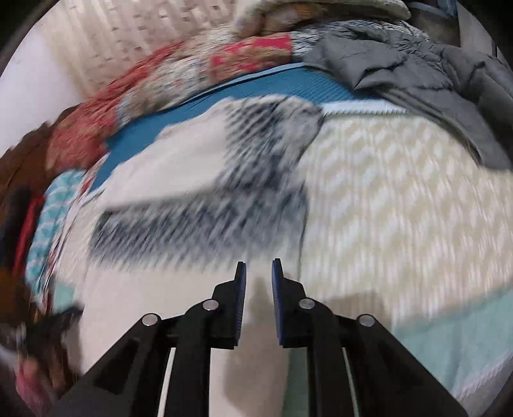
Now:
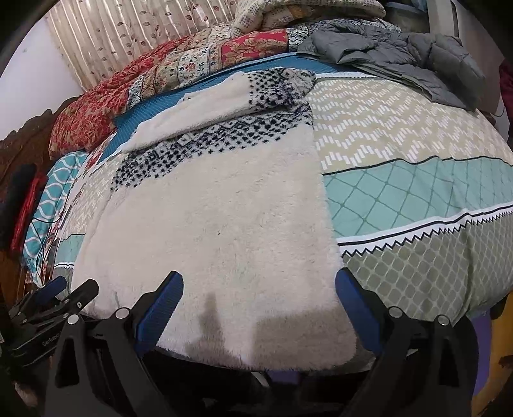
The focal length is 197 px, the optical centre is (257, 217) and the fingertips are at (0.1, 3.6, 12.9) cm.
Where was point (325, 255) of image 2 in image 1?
out of view
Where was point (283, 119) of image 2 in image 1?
[262, 214]
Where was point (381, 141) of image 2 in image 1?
[398, 280]
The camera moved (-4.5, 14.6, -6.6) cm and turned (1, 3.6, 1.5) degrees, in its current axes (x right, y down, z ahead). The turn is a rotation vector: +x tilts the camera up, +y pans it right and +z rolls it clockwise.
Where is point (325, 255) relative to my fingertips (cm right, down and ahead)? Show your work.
In image 1: out of view, so can't triangulate
Estimated depth ~ 13.3 cm
Right of the camera ~ 4.9 cm
Down from the camera ~ 2.7 cm
From the fingertips = (right, down, depth) - fingertips = (4.9, 2.7, 13.3) - (0.1, 3.6, 12.9) = (4.8, -0.9, 0.4) cm
Between the fingers? maybe
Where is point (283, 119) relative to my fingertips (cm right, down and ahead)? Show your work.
In image 1: (262, 214)
Lens distortion: too large to triangulate
Estimated depth ~ 26.2 cm
Right of the camera ~ 3.8 cm
Down from the camera ~ -14.4 cm
From the fingertips = (right, down, depth) - fingertips = (3.8, -14.4, 26.2) - (0.1, 3.6, 12.9) = (3.7, -18.0, 13.3) cm
Between the fingers? no
